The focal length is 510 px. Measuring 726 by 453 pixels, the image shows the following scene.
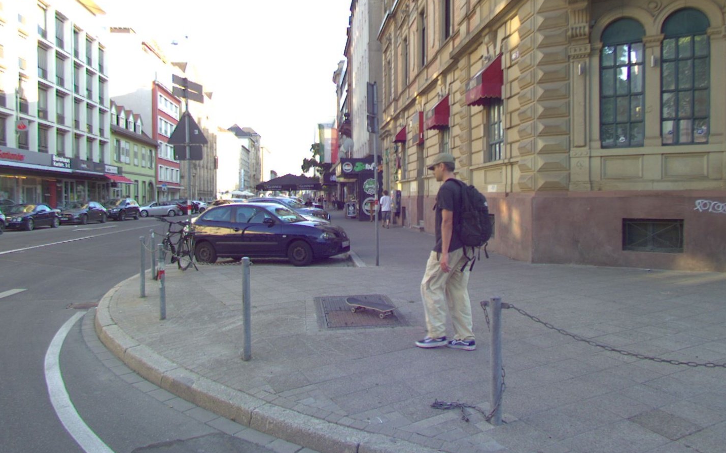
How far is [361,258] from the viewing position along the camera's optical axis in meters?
11.4

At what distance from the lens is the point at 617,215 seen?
8.95 meters

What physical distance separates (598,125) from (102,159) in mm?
47741

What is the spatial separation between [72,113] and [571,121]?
4082 cm

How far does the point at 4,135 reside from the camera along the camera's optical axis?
102ft

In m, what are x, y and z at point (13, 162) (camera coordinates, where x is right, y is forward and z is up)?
(-21.07, 29.37, 3.75)

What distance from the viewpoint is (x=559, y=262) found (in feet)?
30.8

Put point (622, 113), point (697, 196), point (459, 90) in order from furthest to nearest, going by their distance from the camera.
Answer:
1. point (459, 90)
2. point (622, 113)
3. point (697, 196)

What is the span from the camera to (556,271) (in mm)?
8785

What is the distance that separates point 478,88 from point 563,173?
298 cm

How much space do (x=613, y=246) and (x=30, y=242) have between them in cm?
1953

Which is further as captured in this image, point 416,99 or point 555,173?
point 416,99

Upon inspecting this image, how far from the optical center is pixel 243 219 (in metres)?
11.9

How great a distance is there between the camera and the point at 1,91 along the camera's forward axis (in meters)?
30.7

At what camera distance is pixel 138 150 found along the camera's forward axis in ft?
181

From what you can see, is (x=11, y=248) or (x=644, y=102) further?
(x=11, y=248)

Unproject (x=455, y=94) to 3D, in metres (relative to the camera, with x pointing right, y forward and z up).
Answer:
(2.71, 14.89, 3.79)

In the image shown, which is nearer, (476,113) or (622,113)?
(622,113)

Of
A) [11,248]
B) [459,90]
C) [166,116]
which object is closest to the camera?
[459,90]

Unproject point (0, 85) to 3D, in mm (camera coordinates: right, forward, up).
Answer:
(-22993, 30617, 8682)

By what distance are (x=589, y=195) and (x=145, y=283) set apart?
8.04 metres

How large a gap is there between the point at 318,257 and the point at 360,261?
0.92 meters

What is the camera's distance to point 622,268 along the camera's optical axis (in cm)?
895
